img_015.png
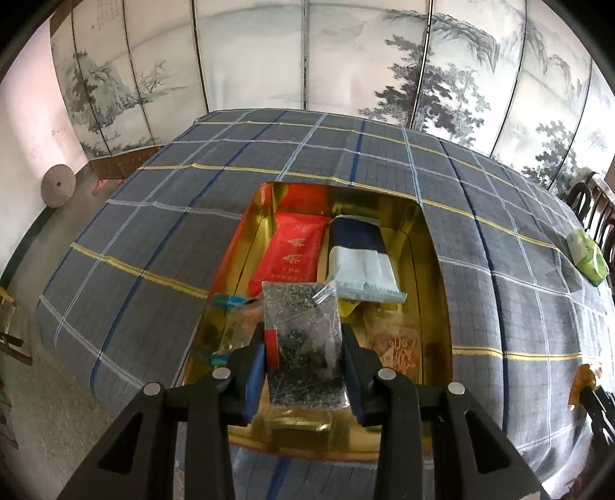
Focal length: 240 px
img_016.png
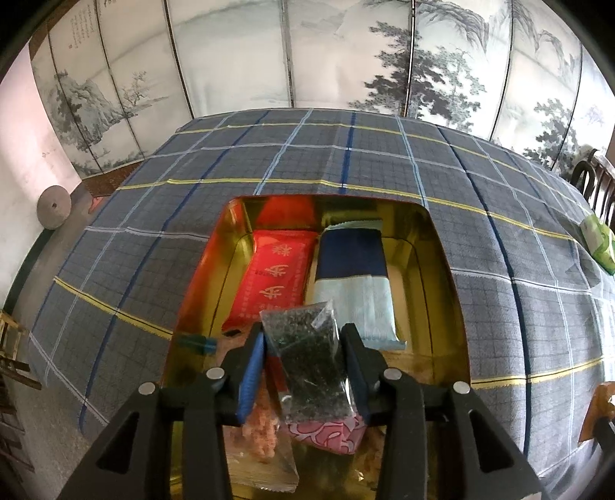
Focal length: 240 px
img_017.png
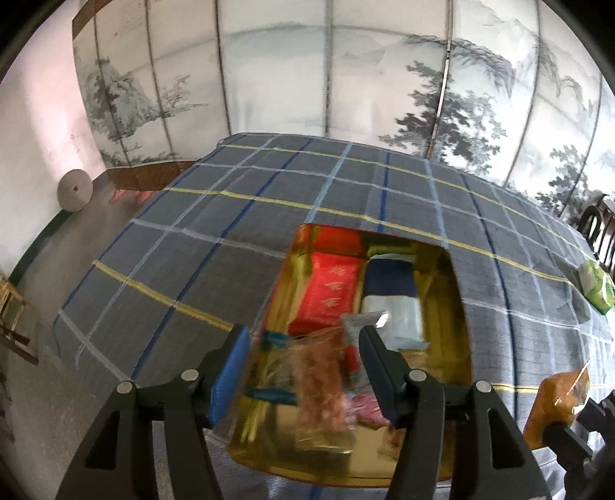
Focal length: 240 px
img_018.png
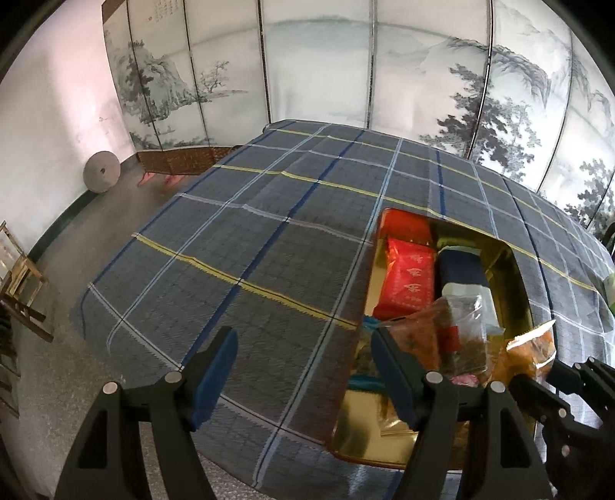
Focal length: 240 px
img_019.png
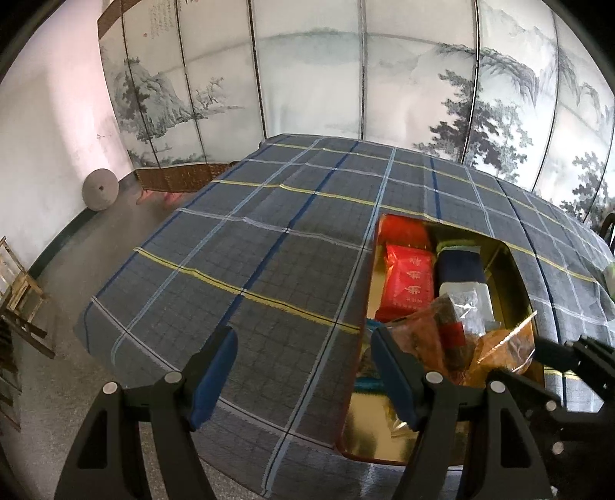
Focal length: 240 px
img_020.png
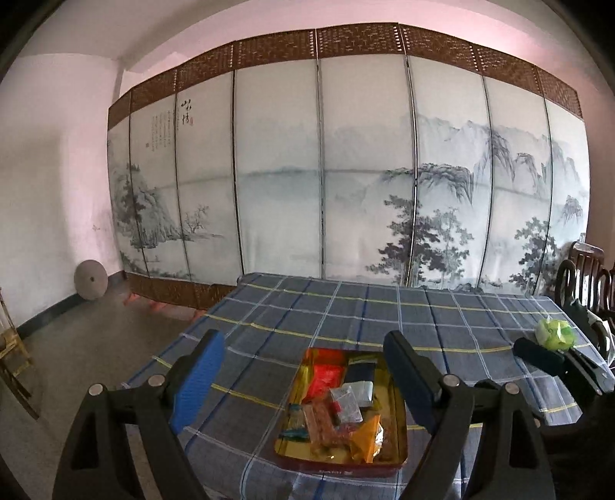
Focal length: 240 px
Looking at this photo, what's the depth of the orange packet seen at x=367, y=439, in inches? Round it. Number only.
9
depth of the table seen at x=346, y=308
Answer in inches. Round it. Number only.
26
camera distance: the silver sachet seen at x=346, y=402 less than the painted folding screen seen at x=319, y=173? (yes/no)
yes
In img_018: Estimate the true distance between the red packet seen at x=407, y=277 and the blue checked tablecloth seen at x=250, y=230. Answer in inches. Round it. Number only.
8
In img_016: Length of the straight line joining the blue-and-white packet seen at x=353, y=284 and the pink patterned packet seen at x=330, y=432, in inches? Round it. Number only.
4
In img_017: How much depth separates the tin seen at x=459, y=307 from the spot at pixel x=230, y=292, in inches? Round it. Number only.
3
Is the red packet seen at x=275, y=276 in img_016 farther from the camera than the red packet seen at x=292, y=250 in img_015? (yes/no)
no
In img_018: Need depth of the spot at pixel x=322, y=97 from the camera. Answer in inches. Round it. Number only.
35
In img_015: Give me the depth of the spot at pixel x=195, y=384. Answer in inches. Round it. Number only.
3
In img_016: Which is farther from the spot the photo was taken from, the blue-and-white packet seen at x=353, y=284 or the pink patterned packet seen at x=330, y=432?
blue-and-white packet
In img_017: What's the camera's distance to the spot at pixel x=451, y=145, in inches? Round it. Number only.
31
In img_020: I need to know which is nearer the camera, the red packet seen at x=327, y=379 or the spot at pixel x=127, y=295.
red packet seen at x=327, y=379
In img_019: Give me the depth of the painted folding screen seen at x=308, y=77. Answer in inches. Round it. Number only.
32
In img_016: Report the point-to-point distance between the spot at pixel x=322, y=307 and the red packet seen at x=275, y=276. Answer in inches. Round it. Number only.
3
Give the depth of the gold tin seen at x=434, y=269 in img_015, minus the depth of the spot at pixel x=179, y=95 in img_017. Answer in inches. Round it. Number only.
-28
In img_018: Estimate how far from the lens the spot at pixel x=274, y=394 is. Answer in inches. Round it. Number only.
7
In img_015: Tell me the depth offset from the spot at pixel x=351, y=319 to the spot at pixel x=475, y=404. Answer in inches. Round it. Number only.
-6
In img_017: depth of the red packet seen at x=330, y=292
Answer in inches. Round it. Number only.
9
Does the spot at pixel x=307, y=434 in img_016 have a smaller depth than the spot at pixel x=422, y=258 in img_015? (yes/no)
yes
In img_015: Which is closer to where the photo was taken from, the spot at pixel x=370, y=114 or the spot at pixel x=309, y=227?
spot at pixel x=309, y=227
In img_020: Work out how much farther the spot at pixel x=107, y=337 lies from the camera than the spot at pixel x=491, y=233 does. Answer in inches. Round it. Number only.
14
